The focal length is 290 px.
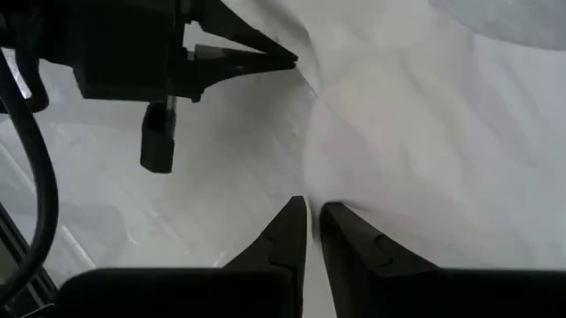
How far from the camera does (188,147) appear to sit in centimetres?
27.9

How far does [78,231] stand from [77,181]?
0.061m

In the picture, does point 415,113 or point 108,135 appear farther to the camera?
point 108,135

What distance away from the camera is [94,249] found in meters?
0.336

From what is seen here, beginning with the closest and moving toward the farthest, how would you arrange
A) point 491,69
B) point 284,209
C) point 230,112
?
point 284,209 → point 491,69 → point 230,112

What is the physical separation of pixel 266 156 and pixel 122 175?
17.4cm

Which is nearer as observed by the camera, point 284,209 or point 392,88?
point 284,209

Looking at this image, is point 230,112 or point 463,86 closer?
point 463,86

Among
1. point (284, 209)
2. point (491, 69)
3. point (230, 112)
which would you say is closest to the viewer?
point (284, 209)

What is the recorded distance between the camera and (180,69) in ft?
0.562

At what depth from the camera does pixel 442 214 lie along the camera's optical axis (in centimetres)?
19.5

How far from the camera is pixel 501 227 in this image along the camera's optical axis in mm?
181

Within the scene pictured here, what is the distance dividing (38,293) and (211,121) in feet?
1.096

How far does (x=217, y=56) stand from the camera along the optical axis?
185 millimetres

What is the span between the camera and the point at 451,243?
0.194 m

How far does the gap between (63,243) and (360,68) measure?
40.6cm

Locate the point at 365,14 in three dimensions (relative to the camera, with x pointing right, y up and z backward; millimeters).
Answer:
(61, 107, -212)

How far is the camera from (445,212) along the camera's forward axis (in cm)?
19.4

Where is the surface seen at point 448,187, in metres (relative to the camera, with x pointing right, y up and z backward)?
(0.112, -0.019, -0.192)

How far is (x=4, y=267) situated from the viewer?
38.8 centimetres

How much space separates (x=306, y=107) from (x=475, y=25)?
0.126 meters

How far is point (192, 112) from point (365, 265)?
24.9 centimetres

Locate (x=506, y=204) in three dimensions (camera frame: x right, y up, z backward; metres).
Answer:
(0.143, -0.029, -0.180)
